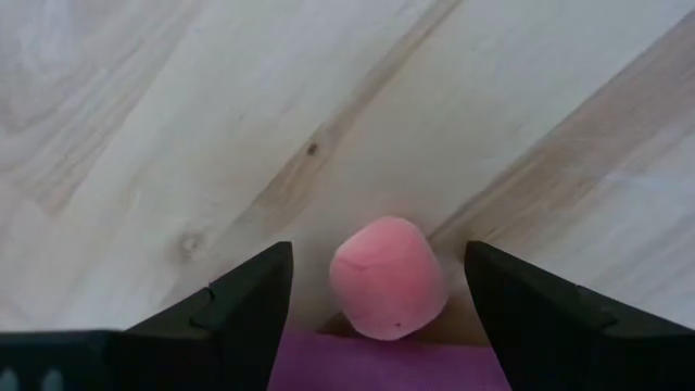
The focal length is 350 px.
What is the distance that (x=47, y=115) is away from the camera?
0.11 m

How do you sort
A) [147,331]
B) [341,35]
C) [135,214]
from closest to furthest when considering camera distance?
[147,331] → [341,35] → [135,214]

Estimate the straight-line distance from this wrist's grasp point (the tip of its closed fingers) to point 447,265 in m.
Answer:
0.02

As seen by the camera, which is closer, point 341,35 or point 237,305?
point 237,305

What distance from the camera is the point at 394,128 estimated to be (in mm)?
102

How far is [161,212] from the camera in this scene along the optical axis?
0.12 meters

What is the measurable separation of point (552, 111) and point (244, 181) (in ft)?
0.30

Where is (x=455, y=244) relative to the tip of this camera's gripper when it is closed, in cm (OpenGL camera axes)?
(2.3, 0.5, -0.2)

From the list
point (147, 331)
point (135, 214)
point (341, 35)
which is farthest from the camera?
point (135, 214)

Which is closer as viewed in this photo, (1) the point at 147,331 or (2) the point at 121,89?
(1) the point at 147,331

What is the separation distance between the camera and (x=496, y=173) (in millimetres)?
103

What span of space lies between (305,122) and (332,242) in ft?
0.13

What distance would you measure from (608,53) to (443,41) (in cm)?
4.3

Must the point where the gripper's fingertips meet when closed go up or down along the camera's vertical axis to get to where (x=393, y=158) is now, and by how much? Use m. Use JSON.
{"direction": "up", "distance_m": 0.031}

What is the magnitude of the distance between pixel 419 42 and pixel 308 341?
96 mm

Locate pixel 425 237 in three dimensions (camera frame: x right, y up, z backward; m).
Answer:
(0.024, -0.012, -0.112)

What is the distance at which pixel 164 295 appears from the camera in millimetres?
129

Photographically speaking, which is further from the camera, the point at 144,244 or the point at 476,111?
the point at 144,244

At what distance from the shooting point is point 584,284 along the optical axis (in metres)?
0.11

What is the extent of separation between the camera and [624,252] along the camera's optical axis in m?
0.11

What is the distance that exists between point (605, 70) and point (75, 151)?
0.528 feet

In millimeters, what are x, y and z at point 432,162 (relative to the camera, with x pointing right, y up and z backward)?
(24, 11, -104)

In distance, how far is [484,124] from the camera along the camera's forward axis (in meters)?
0.10

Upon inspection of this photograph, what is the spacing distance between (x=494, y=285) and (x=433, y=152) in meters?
0.04

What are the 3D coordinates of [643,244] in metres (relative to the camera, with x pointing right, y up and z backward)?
(0.089, -0.014, -0.105)

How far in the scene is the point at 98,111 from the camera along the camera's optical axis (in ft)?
0.36

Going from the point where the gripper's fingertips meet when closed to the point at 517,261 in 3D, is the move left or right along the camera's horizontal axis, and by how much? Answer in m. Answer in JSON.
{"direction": "right", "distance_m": 0.033}
